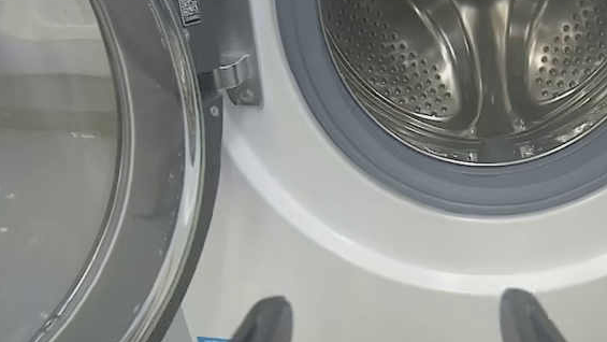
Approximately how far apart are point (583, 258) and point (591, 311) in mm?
56

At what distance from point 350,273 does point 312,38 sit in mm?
214

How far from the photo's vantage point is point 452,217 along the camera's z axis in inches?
18.69

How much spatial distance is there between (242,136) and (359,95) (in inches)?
4.20

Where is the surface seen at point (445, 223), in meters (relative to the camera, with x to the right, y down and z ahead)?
(0.131, 0.048, 0.479)

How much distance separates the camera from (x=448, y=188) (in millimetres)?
462

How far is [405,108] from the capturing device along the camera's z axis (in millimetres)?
468

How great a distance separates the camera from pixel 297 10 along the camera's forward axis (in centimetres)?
42.0

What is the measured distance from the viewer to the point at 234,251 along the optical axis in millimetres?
522

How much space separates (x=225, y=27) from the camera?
0.418 meters

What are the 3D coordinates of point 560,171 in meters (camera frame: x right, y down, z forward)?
(0.222, -0.002, 0.436)

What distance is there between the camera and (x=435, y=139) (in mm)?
466

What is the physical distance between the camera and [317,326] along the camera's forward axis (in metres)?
0.542

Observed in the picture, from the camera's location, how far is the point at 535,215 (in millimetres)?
457

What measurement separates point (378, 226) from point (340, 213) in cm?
3.8

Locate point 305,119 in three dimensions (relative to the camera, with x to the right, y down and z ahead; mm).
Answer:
(4, -41, 463)
